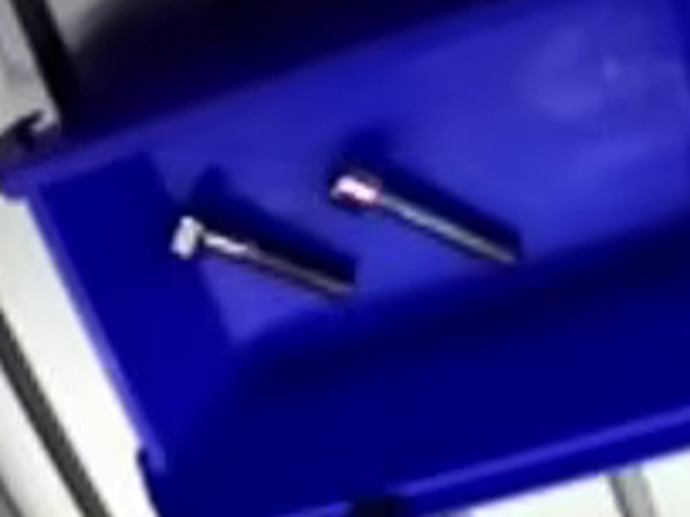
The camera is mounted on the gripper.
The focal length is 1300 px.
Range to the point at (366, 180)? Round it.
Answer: 32 cm
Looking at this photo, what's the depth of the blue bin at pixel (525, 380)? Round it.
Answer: 30 cm
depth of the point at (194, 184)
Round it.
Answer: 33 cm
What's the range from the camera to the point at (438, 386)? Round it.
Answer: 31 cm
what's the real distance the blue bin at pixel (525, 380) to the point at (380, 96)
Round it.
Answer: 8 cm
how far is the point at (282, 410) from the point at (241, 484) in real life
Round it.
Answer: 3 cm
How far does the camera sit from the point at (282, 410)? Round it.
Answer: 33 cm
